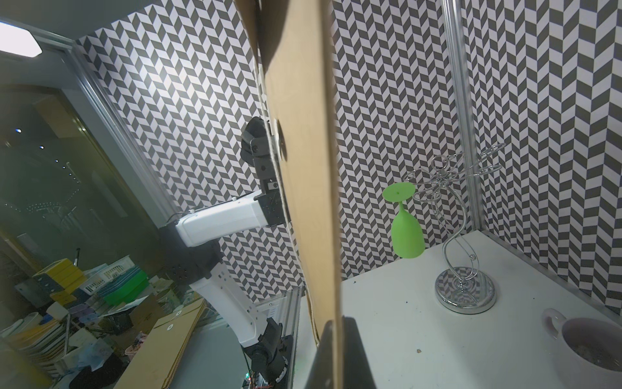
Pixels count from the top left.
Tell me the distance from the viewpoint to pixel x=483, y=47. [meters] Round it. The depth is 0.55 meters.
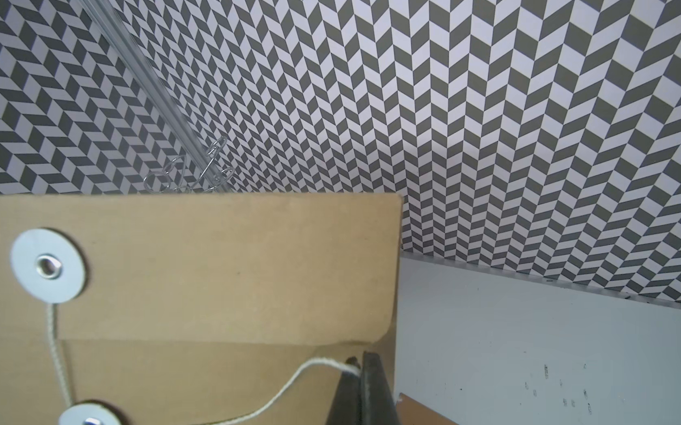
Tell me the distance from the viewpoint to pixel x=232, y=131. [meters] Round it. The depth is 0.64 meters.
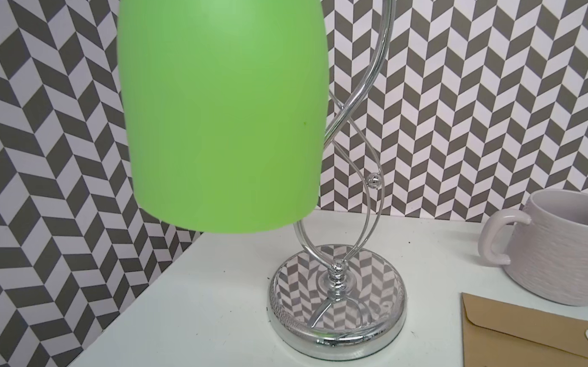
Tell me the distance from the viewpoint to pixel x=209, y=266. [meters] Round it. The depth is 0.38 meters.
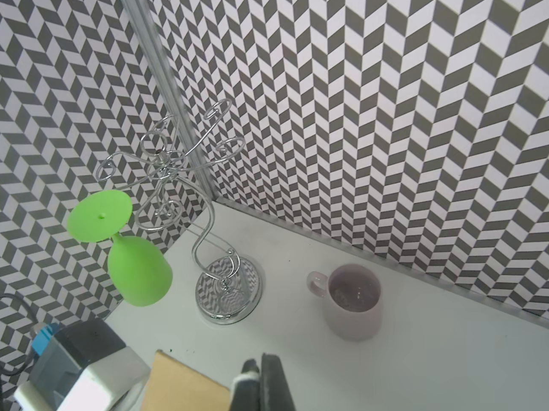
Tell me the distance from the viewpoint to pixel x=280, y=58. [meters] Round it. The depth is 0.46 meters.
